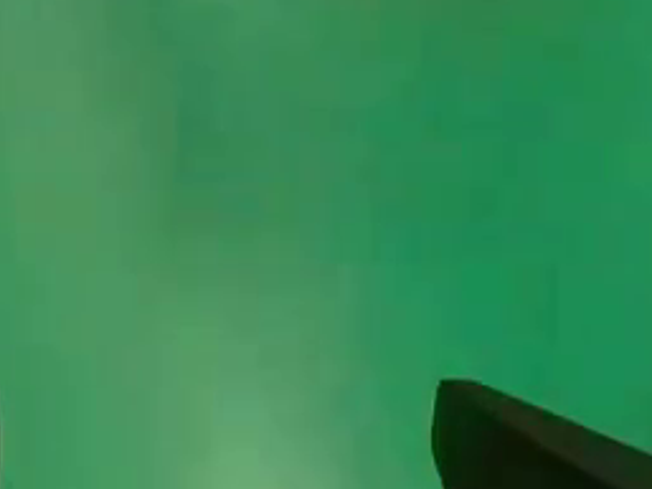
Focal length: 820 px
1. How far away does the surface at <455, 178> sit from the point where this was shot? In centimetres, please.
Somewhere near 27.8 cm.
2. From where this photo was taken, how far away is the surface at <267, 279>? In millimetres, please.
Somewhere near 277 mm.
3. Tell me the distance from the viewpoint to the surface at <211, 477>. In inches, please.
Looks like 10.7 in.
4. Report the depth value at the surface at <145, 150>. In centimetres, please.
28.4 cm.
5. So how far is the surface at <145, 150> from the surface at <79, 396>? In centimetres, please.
Best guess: 8.9 cm.
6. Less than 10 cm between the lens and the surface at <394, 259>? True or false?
False.
